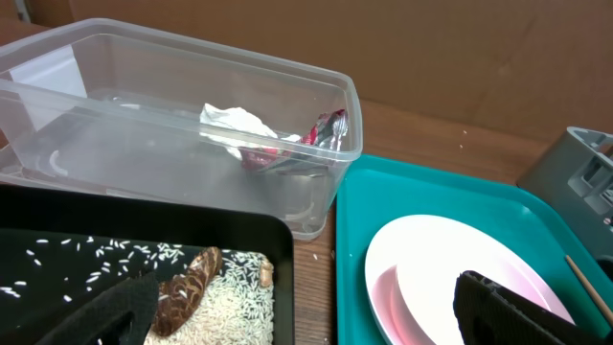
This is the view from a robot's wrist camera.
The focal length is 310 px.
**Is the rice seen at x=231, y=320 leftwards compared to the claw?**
Yes

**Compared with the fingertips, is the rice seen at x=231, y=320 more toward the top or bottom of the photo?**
Bottom

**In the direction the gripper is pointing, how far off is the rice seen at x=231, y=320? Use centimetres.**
8.4

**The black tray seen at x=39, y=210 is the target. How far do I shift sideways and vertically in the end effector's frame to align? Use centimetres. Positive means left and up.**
20.7, -5.9

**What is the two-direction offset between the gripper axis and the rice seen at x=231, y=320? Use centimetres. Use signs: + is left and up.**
5.5, -12.3

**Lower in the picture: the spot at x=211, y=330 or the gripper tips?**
The spot at x=211, y=330

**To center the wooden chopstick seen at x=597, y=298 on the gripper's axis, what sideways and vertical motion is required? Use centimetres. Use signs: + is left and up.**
-26.7, -15.6

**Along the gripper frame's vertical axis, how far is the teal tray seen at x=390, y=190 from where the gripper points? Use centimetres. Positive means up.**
-12.0

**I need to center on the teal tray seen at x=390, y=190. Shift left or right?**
right

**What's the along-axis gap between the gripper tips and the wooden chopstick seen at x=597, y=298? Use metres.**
0.135

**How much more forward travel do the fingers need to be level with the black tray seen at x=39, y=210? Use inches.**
5.1

